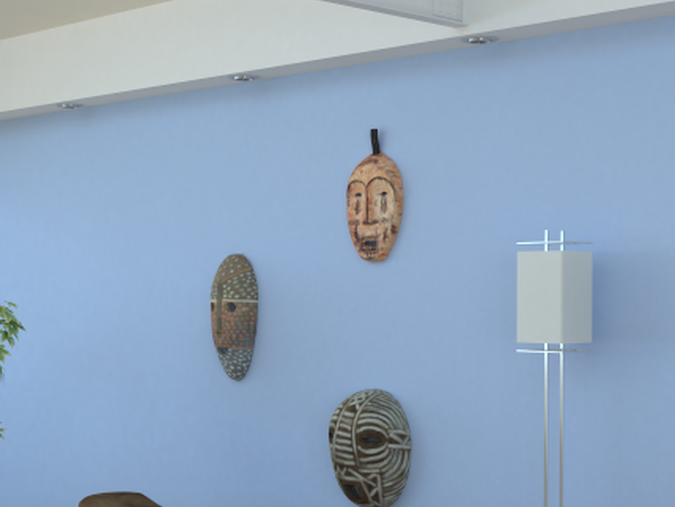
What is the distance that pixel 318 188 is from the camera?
5626mm

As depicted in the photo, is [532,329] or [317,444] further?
[317,444]

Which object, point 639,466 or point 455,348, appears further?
point 455,348

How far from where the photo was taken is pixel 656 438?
4580 millimetres

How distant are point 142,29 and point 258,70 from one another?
29.8 inches

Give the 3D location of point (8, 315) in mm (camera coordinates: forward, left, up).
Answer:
(5621, 1342, -253)

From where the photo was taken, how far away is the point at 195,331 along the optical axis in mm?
6119

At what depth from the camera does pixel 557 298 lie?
4.55 metres

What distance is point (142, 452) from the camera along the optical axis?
6356mm

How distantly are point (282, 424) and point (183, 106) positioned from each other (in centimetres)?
150

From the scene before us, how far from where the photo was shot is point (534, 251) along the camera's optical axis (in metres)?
4.92

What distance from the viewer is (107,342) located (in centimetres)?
654

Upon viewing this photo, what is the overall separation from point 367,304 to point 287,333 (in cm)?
46

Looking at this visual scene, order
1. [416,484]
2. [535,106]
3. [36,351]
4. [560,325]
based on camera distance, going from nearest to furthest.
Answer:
[560,325] < [535,106] < [416,484] < [36,351]

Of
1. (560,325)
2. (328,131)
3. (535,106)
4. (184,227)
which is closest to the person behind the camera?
(560,325)

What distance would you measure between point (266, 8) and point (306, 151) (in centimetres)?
59

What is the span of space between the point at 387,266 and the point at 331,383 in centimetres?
55

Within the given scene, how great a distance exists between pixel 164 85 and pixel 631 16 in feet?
7.20

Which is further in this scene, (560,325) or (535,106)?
(535,106)

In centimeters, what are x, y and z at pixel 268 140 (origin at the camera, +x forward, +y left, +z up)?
(583, 29, 47)

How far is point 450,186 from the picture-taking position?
5.17 m

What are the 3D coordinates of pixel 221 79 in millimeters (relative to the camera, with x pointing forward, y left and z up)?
(5845, 488, 723)

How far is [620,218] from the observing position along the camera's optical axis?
15.4ft
